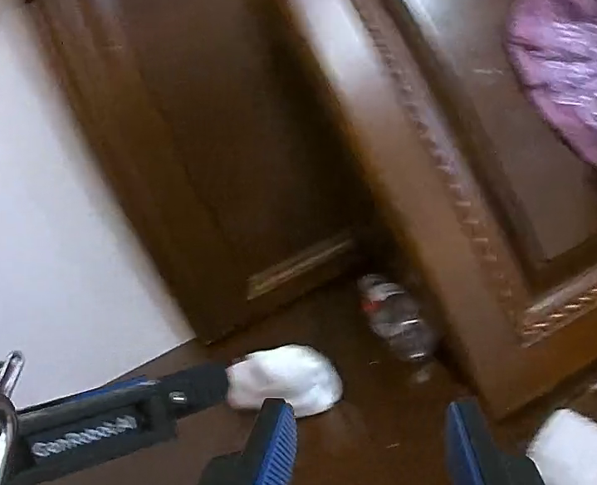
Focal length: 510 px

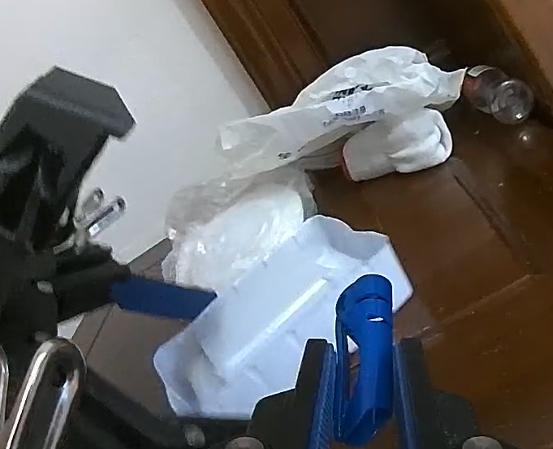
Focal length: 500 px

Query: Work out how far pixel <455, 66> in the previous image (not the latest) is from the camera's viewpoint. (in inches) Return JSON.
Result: {"estimate_in": 11.6}
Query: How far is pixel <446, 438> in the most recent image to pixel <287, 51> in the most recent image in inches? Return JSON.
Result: {"estimate_in": 16.0}
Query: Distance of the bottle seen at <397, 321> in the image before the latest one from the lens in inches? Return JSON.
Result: {"estimate_in": 12.4}
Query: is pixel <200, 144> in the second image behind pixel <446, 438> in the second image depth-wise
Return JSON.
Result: {"estimate": true}
